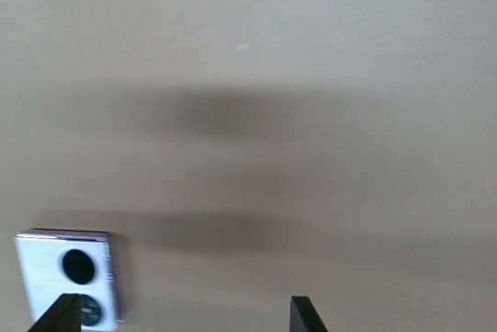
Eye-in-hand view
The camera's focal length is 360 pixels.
Distance from the fingertips to the phone seen at column 73, row 280: 0.16 m.
